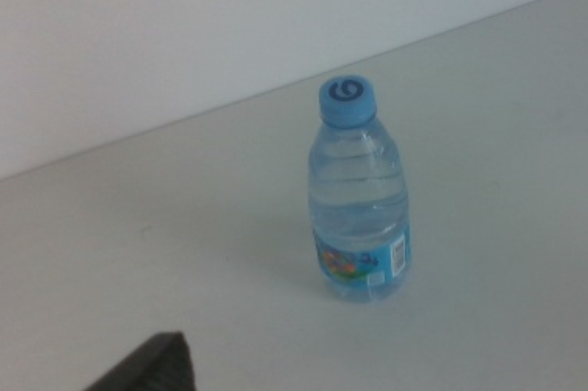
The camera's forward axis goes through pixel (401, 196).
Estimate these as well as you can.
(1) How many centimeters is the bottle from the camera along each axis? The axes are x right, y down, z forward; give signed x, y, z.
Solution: [-2.4, -0.2, 41.5]
